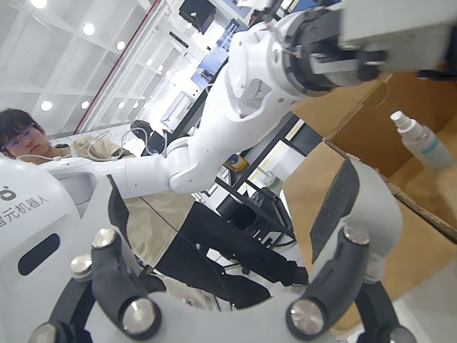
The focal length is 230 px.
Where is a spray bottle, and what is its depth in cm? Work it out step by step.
Pixel: (420, 141)
Endpoints: (409, 150), (431, 129)
Apparent span = sqrt((431 - 409)^2 + (150 - 129)^2) = 30 px
Physical span ≈ 4.3 cm
Distance from the camera = focal length * physical span / apparent span = 230 * 4.3 / 30 = 33.0 cm
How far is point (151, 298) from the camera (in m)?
0.061
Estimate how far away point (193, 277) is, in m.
0.987
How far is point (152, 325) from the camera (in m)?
0.054
